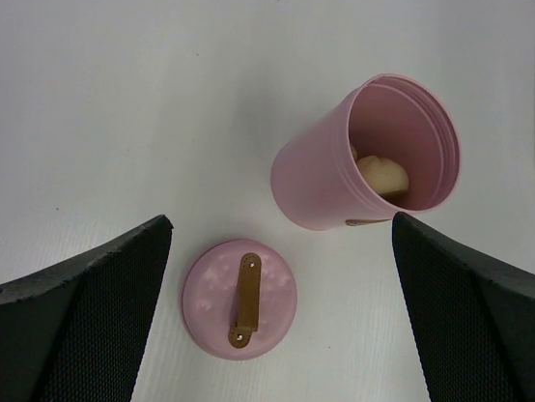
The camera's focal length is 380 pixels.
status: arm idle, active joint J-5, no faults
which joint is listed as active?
J-5
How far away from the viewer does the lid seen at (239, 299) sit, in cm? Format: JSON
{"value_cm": 33.2}
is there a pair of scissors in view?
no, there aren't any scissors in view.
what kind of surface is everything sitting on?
a plain, pale grey-white surface
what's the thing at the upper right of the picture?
it's an open pink canister with something pale inside.
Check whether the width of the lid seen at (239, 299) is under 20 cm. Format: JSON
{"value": true}
